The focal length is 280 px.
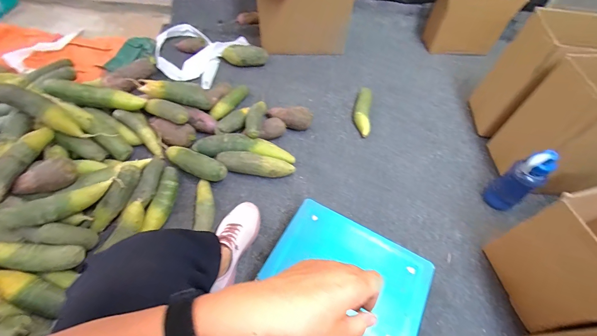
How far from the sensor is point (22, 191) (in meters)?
0.644

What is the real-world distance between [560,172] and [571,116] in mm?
171

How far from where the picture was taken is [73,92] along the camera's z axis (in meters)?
0.805

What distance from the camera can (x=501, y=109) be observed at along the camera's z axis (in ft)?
2.842

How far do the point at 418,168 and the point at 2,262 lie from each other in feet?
3.410

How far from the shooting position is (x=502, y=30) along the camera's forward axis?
3.645 feet

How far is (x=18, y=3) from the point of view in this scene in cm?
134.7

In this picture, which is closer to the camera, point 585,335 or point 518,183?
point 585,335

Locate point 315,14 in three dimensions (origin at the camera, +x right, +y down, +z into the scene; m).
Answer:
(0.063, -0.571, 1.058)

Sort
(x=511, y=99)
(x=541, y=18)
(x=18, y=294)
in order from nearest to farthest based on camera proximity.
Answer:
(x=18, y=294)
(x=541, y=18)
(x=511, y=99)

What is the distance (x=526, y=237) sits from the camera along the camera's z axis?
59.2 cm

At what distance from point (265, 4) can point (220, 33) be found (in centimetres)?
27.6

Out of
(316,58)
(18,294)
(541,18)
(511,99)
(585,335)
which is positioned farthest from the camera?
(316,58)

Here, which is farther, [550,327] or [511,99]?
[511,99]

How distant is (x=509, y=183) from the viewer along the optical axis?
75.6 centimetres

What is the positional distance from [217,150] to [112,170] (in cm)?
26.5

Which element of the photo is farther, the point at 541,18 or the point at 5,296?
the point at 541,18

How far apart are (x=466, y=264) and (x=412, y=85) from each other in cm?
65.1

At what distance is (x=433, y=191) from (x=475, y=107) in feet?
1.224

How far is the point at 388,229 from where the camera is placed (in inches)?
29.92

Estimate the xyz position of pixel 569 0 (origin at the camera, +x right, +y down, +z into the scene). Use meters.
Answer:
(1.111, -0.687, 1.165)

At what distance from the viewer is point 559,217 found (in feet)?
1.724

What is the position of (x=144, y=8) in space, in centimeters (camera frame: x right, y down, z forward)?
(-79.9, -82.4, 146.9)
